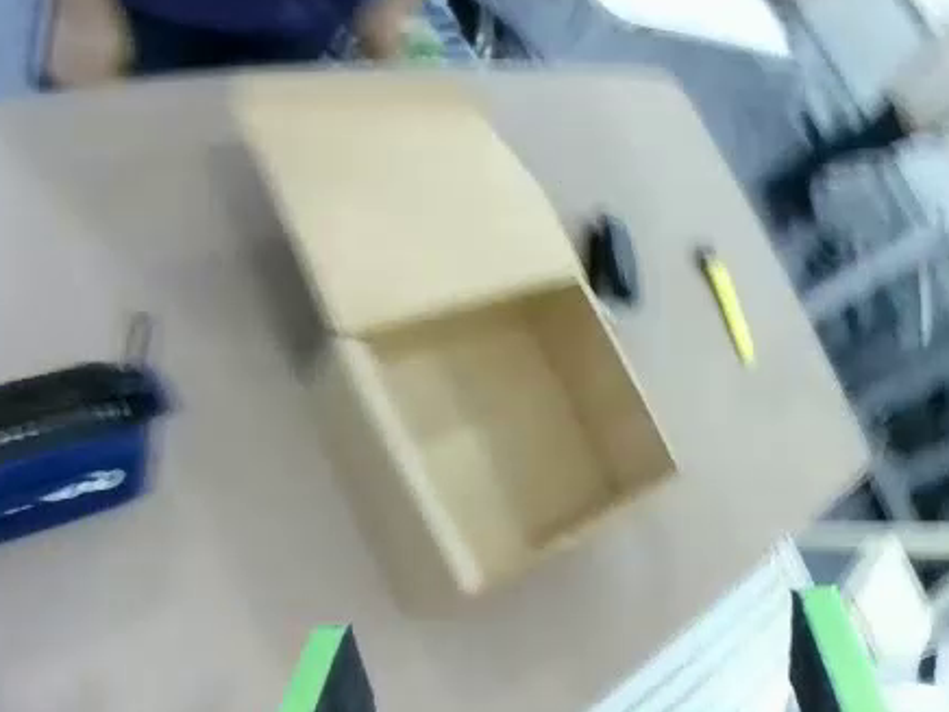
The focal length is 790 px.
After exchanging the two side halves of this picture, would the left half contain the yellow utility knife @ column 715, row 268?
Yes.
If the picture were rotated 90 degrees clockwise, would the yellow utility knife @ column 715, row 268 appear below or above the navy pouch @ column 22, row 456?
Below.
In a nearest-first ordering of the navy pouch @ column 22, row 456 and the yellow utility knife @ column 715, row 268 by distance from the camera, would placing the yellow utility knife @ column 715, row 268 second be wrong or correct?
Correct.
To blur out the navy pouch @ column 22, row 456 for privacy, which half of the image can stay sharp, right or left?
Right.
